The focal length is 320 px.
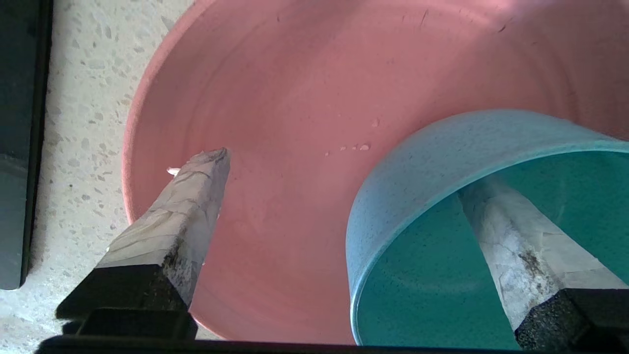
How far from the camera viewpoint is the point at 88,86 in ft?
0.438

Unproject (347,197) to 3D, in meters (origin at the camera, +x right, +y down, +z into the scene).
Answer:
(0.015, 0.008, 0.155)

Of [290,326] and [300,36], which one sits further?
[290,326]

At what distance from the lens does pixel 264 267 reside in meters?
0.165

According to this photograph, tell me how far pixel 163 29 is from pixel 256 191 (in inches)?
3.02

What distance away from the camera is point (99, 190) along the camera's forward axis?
0.158m

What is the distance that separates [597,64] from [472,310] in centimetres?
12.2

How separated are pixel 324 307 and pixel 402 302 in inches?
1.75

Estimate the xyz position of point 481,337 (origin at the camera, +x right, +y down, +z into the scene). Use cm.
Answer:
(8.2, 7.7, 15.7)

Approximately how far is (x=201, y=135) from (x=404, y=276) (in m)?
0.118

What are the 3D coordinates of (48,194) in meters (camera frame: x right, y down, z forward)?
(-0.132, 0.007, 0.156)

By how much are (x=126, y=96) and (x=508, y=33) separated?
6.19 inches

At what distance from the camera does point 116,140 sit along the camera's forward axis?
0.147 metres

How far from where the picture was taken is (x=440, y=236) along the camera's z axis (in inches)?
6.20

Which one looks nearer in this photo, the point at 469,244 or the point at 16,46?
the point at 16,46

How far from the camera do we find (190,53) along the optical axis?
4.37 inches

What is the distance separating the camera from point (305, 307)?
17.6cm

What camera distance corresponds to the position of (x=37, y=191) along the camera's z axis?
0.508ft

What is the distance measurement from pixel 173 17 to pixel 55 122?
7.2 centimetres

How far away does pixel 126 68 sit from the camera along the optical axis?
0.433 ft

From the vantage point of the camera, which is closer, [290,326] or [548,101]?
[548,101]
